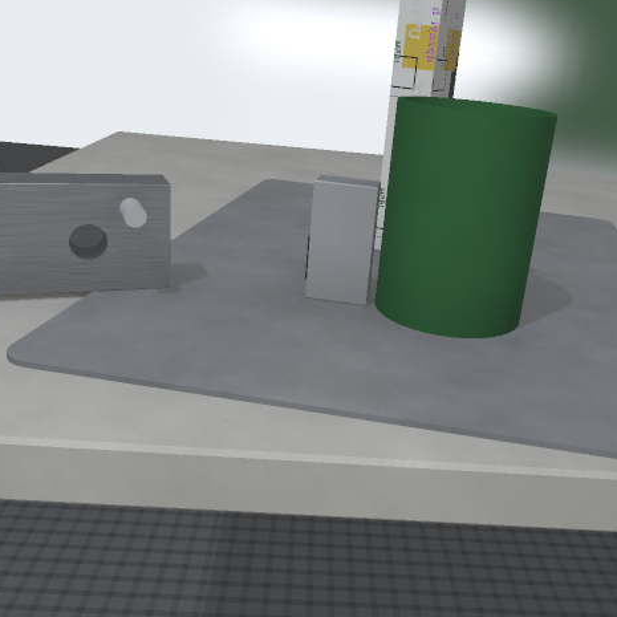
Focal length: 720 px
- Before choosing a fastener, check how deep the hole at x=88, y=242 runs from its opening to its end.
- about 2 cm
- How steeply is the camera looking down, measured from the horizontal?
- about 21 degrees
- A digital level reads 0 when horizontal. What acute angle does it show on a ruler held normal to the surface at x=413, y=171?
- about 0 degrees
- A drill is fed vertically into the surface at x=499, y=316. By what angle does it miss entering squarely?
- about 90 degrees
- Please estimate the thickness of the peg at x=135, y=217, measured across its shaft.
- about 1 cm
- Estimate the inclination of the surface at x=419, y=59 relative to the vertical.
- about 0 degrees
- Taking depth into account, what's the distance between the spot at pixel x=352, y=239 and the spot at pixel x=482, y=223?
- about 8 cm
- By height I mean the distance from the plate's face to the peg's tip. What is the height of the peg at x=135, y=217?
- about 2 cm
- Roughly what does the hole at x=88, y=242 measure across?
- about 2 cm
